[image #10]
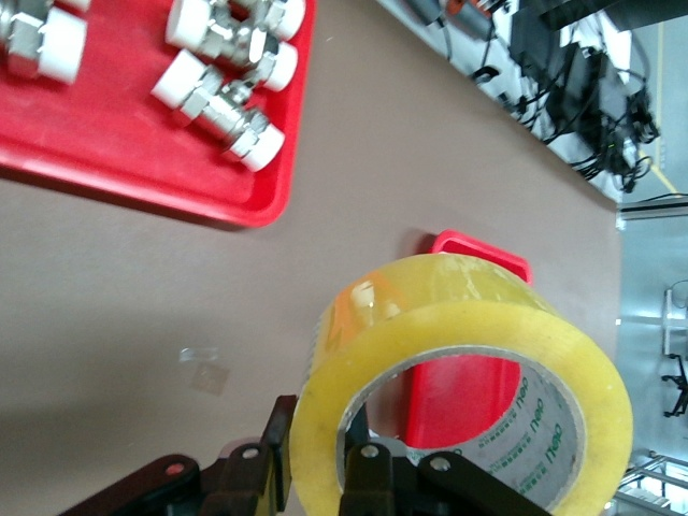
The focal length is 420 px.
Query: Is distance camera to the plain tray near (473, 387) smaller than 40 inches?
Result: yes
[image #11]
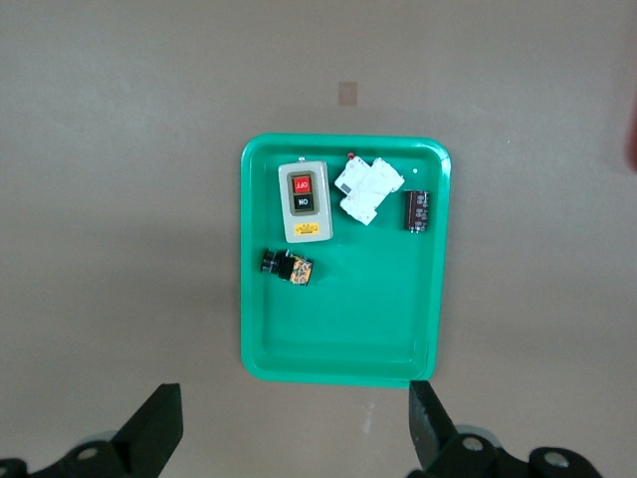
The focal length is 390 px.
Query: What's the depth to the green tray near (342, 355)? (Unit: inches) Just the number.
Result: 21.3
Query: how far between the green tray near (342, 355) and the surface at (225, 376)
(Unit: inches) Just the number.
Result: 6.8
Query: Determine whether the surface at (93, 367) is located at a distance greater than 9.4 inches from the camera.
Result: yes
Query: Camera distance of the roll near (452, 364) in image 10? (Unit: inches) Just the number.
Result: 22.7
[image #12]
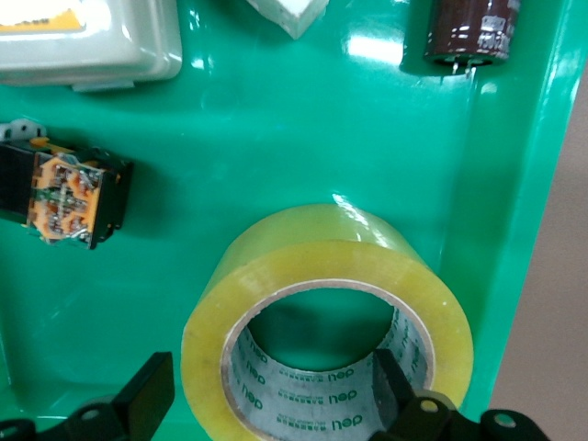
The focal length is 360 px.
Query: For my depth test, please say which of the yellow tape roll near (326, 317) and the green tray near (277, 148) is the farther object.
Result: yellow tape roll
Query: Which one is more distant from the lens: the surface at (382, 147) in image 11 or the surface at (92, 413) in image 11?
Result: surface at (92, 413) in image 11
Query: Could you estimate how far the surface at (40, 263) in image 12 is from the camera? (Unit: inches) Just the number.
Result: 6.3
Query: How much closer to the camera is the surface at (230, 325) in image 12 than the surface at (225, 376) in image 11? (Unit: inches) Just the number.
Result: 17.1
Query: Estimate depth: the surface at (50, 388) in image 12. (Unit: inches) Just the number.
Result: 7.2
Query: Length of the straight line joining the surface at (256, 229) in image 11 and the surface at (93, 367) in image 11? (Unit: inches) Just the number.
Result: 13.0
